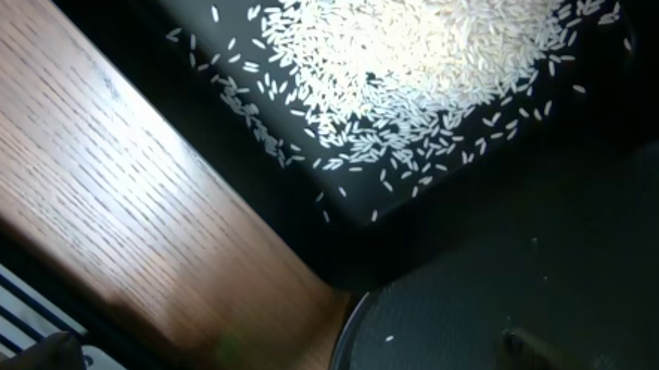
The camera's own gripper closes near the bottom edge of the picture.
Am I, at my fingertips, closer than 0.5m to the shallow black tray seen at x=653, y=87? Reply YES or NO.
YES
